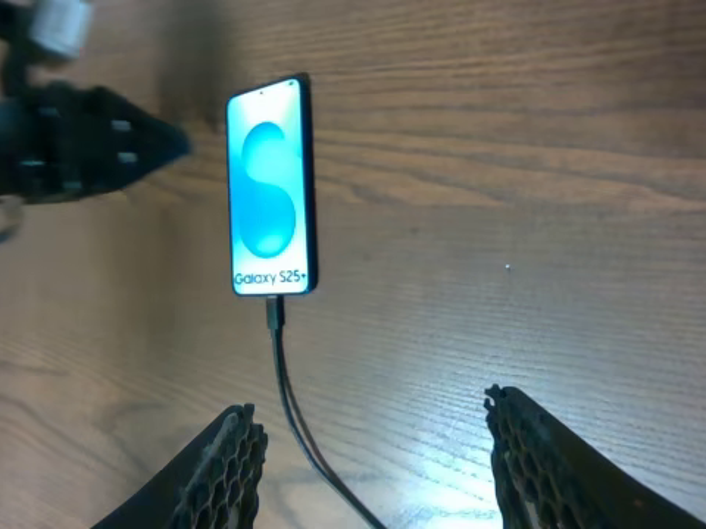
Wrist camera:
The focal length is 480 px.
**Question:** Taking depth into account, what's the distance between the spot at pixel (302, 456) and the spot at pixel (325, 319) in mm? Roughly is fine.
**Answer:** ~103 mm

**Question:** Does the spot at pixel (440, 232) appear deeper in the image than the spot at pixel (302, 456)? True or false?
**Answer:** false

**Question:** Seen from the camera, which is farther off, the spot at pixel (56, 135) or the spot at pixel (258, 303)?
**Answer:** the spot at pixel (258, 303)

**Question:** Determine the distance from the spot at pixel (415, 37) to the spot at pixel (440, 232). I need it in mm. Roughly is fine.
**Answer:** ~128 mm

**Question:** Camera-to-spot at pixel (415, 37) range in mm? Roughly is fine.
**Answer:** ~306 mm

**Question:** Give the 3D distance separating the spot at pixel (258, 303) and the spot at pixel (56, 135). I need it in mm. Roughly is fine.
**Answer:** ~171 mm

